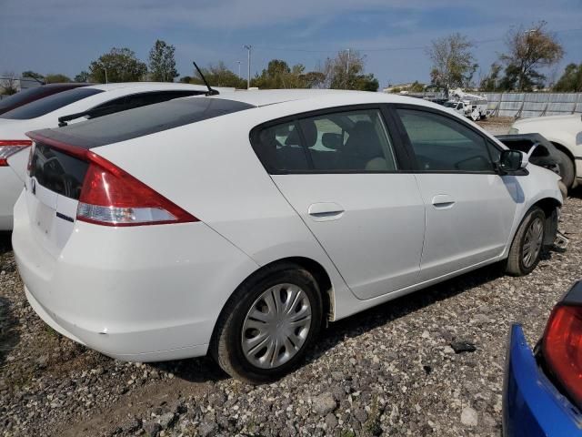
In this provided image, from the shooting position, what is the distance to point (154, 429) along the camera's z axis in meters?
2.25

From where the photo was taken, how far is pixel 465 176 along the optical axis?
3.38 meters

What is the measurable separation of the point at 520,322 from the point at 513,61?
168ft

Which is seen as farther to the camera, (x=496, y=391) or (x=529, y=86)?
(x=529, y=86)

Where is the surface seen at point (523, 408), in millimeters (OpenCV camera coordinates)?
(681, 555, 1407)

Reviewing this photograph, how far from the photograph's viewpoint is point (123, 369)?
107 inches

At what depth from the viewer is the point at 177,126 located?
2.31m

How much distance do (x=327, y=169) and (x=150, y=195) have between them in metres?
1.01

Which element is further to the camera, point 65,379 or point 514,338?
point 65,379

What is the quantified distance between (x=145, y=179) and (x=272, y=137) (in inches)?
28.7

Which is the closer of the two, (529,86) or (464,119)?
(464,119)

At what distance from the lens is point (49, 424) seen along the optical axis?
228cm

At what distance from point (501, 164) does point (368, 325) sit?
160 cm

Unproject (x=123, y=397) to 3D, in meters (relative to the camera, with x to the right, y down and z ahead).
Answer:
(-0.87, 0.93, 2.50)

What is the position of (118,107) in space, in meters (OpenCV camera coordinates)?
(-1.83, -1.17, 5.11)

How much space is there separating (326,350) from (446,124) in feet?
5.92

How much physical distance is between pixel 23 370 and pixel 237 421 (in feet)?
4.19

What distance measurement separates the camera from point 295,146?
2559 mm

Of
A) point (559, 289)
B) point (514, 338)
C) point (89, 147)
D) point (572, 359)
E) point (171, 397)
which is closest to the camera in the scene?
point (572, 359)

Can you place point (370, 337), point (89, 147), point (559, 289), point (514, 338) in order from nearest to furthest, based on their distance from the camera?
point (514, 338) → point (89, 147) → point (370, 337) → point (559, 289)

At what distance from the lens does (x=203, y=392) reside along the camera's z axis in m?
2.55

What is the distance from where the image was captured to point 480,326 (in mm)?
3359

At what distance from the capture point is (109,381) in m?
2.61
